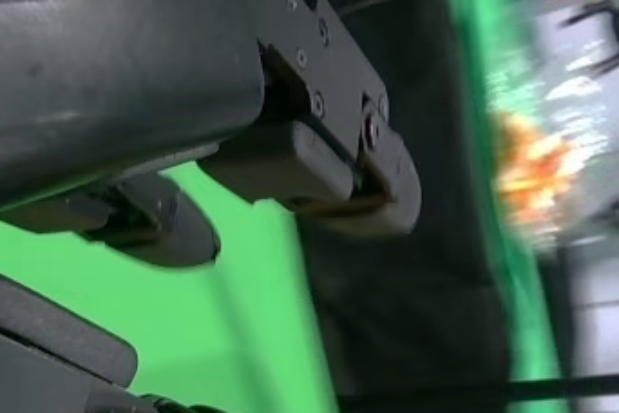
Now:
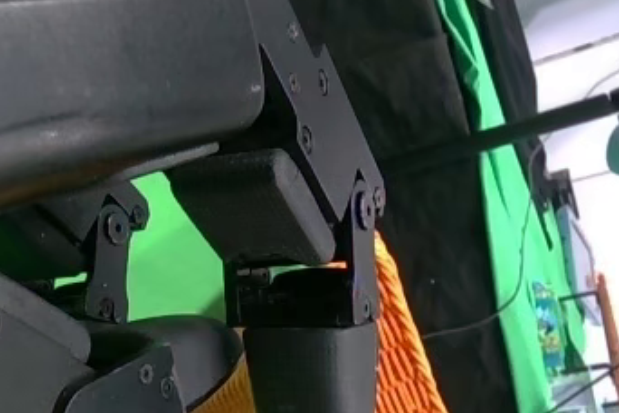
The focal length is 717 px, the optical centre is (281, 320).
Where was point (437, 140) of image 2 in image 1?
[478, 381]
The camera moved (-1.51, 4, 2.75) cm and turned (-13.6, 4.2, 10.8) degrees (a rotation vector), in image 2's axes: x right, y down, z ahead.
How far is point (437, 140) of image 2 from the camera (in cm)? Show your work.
In image 1: (478, 381)
Lens distortion: small
Without the rotation = (478, 381) rotated by (13.6, -4.2, -10.8) degrees = (417, 178)
Shift in y = 178 - 140 = 38 px
Pixels from centre = 178 - 320 = -142 px
Depth = (focal length * move down - pixels from centre * move ahead) / shift = (717 * 4 - (-142) * 2.75) / 38 = (2868 - (-390.5)) / 38 = 3258.5 / 38 = 85.8 cm
